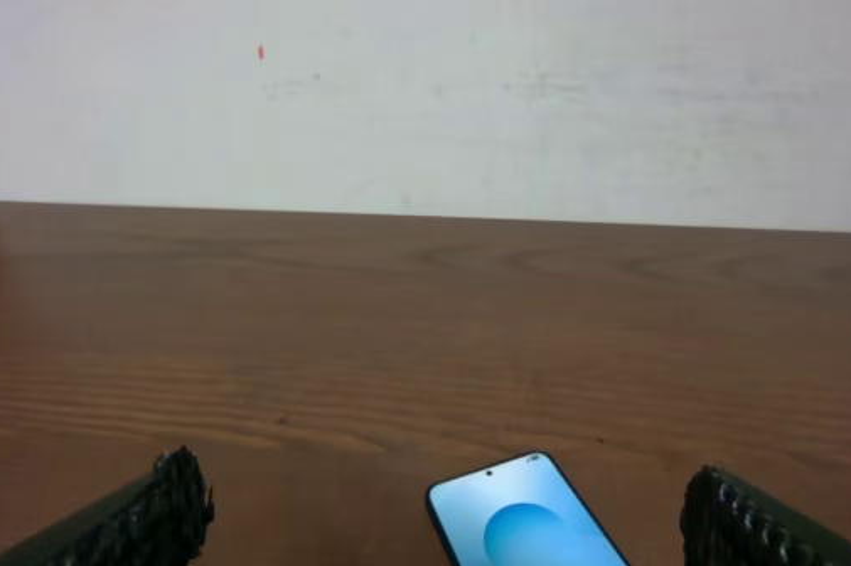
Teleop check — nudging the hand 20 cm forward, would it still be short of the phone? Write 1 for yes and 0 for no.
0
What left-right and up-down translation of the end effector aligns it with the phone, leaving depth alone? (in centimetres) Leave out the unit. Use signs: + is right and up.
4.3, -14.7
